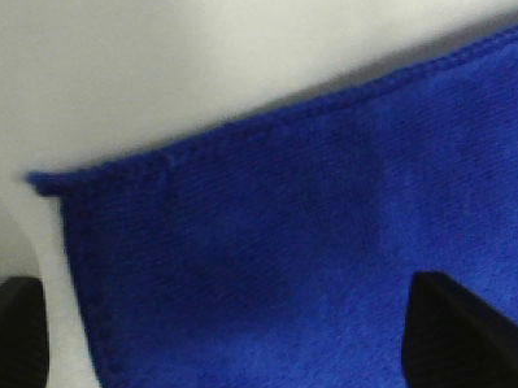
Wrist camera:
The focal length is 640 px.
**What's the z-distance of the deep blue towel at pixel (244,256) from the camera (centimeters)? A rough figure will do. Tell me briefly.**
Approximately 13 cm.

